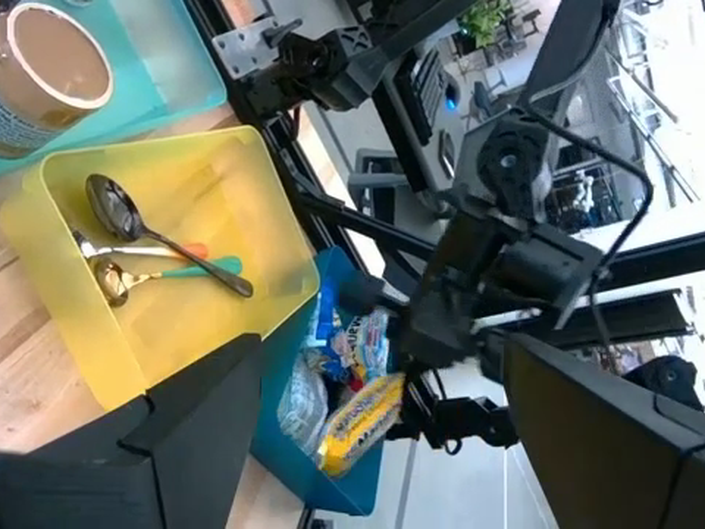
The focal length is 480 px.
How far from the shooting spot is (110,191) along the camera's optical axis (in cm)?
35.5

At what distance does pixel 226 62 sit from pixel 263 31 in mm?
114

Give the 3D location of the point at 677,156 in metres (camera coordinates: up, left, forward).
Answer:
(0.996, -3.007, 4.425)

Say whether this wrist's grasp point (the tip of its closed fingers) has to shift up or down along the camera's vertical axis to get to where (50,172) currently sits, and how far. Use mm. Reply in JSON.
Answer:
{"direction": "up", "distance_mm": 80}

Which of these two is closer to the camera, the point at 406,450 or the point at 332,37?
the point at 332,37

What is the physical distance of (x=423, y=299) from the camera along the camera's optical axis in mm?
423

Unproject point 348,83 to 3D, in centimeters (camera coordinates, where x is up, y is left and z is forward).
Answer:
(19.6, 0.4, 51.7)

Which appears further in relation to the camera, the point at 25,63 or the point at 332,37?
the point at 332,37

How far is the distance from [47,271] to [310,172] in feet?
1.329

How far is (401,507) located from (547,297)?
7.670 feet

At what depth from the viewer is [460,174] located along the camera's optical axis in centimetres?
43.6

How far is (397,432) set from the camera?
0.807 metres

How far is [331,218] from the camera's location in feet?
2.050

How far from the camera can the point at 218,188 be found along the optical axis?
508 millimetres

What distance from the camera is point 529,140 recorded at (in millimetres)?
396

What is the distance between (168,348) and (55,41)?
0.241 m

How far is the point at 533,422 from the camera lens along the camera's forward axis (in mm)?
92

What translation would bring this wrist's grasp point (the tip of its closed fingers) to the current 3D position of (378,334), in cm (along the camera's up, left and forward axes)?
(-6.0, -2.1, 43.6)

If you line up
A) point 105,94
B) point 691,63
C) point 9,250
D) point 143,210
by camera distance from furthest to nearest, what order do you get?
1. point 691,63
2. point 143,210
3. point 9,250
4. point 105,94

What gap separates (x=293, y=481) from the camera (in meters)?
0.463

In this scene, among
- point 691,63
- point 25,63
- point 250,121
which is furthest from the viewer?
point 691,63

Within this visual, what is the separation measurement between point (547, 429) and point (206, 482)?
6.1 centimetres

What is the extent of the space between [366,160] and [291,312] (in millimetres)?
1470

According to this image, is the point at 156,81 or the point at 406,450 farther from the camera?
the point at 406,450

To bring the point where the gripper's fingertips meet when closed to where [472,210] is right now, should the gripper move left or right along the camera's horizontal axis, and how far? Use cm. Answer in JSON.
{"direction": "right", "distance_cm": 9.5}

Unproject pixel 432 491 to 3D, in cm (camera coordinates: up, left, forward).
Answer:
(-131.7, -46.4, 274.4)

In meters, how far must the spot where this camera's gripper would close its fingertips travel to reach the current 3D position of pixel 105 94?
0.248
